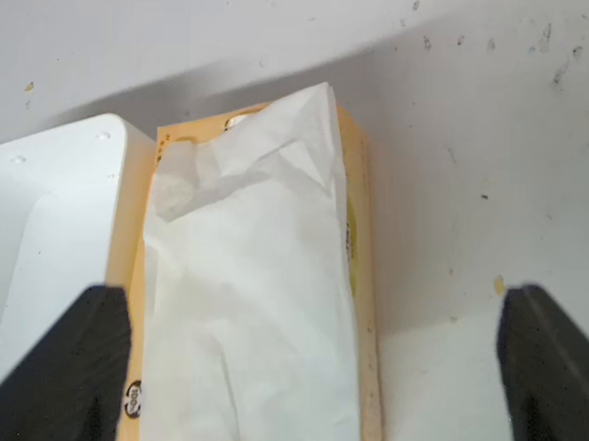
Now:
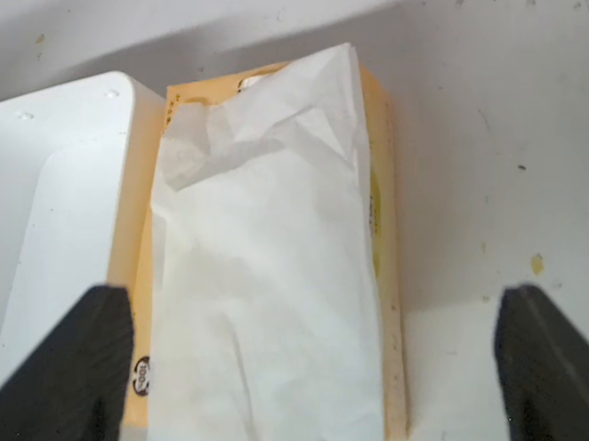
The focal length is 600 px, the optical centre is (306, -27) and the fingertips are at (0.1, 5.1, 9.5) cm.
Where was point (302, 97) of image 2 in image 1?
[284, 132]
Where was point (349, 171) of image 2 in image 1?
[327, 198]
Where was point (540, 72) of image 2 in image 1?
[500, 110]
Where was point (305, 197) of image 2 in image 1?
[288, 222]
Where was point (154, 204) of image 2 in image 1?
[146, 237]
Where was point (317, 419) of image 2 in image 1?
[299, 426]
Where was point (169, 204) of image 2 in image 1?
[161, 235]
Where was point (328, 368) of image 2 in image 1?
[309, 379]
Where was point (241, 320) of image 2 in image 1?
[228, 340]
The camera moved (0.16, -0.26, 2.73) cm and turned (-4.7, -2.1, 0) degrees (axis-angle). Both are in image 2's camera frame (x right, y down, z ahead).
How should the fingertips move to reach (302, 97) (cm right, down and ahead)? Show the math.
Match in image 1: (284, 132)
Lens distortion: small, but non-square pixels can throw off triangulation
Estimated depth ≈ 22.6 cm
Right of the camera ≈ -0.2 cm
Down from the camera ≈ 4.4 cm
Offset = (right, down, depth) − fingertips = (-0.2, 4.4, 22.6) − (0.1, 5.1, 9.5) = (-0.3, -0.7, 13.1) cm
Would closing now pinch that exact spot? no
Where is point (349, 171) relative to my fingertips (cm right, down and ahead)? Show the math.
Match in image 1: (327, 198)
Lens distortion: small, but non-square pixels can throw off triangulation
Estimated depth ≈ 20.4 cm
Right of the camera ≈ 1.4 cm
Down from the camera ≈ 6.3 cm
Offset = (right, down, depth) − fingertips = (1.4, 6.3, 20.4) − (0.1, 5.1, 9.5) = (1.3, 1.2, 10.9) cm
Would closing now pinch that exact spot? no
